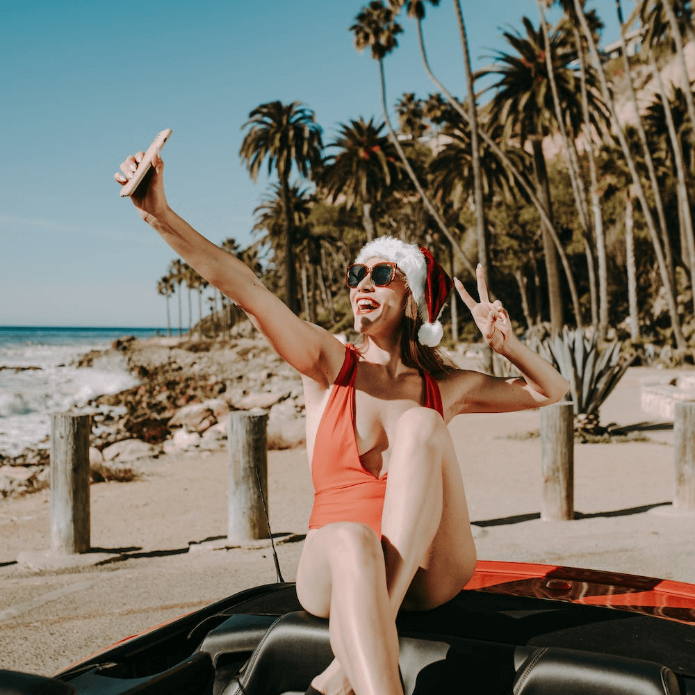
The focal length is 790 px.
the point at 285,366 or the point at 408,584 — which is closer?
the point at 408,584

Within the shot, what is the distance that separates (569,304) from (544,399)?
145ft

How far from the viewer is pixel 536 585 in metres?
2.15

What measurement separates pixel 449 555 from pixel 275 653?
0.61 meters

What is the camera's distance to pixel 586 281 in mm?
45469

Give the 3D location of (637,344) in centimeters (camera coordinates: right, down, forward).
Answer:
(1025, -11, 2806)

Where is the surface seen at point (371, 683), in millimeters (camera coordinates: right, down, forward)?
(49, 685, 1618)

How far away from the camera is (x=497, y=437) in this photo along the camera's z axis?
38.4ft

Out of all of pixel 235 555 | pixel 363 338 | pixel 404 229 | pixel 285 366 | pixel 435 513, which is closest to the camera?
pixel 435 513

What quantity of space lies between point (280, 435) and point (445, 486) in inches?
386

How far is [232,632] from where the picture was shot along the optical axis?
1834mm

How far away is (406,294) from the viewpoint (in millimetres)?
2711

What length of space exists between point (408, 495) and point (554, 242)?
87.3 feet

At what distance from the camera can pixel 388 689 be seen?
1617 mm

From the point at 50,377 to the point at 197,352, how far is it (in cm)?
1563

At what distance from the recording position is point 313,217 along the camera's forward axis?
6494 cm

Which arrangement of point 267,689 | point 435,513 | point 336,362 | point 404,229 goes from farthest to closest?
point 404,229 > point 336,362 > point 435,513 > point 267,689

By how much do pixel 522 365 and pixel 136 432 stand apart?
14461 millimetres

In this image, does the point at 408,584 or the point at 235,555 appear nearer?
the point at 408,584

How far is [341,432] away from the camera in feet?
7.70

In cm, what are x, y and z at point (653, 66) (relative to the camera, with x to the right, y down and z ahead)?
(1056, -970, 2741)

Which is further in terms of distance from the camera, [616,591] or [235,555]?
[235,555]

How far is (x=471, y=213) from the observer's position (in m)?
52.2
